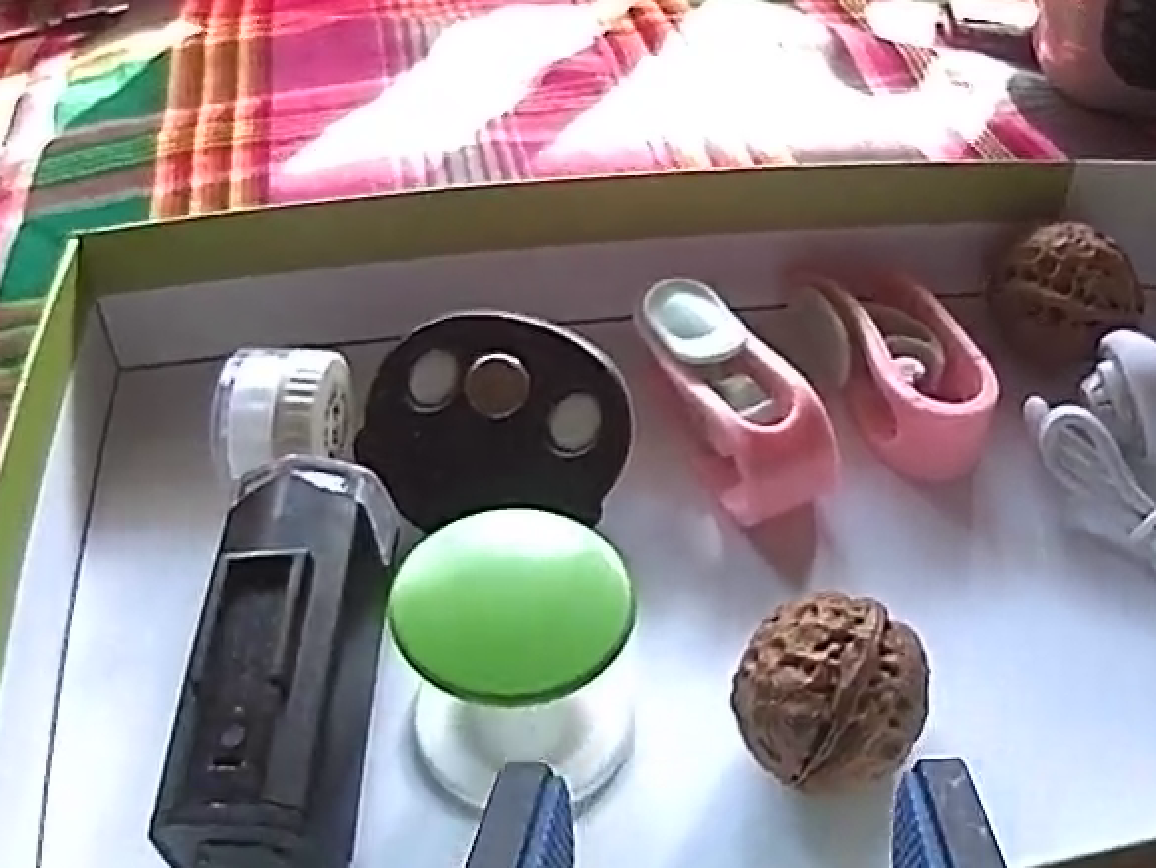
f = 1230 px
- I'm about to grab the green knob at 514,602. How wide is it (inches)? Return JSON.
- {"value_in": 1.3}
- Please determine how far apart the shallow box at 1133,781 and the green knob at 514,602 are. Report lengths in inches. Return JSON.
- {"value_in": 4.0}
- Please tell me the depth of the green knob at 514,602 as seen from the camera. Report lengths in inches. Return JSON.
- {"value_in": 6.5}
